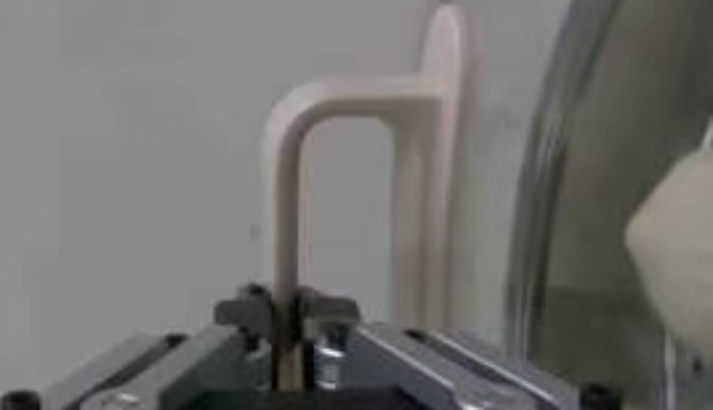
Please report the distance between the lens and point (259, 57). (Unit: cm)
About 52.3 cm.
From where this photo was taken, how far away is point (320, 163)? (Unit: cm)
I'd estimate 54.6 cm.
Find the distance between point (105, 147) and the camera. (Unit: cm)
52.1 cm.
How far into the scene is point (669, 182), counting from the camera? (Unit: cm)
Looks like 33.6 cm.
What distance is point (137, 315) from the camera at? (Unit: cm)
The camera is 54.7 cm from point (137, 315).
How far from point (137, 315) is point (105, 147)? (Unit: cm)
Best guess: 10.8 cm.
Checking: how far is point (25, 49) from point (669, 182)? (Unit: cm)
Around 36.3 cm.
